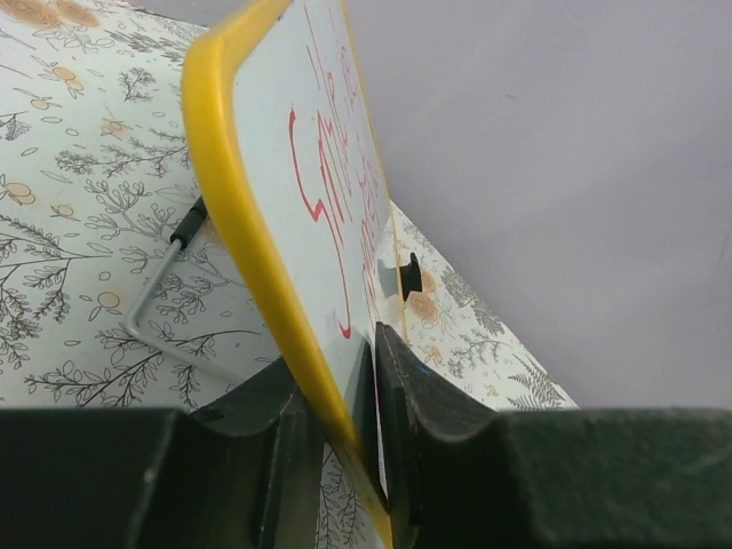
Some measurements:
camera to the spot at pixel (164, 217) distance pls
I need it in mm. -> 259 mm
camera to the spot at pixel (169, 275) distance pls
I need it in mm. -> 236 mm
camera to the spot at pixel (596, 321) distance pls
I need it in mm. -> 478 mm
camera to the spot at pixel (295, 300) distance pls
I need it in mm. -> 77 mm
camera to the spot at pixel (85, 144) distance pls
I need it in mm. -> 255 mm
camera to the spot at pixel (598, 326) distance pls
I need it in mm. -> 479 mm
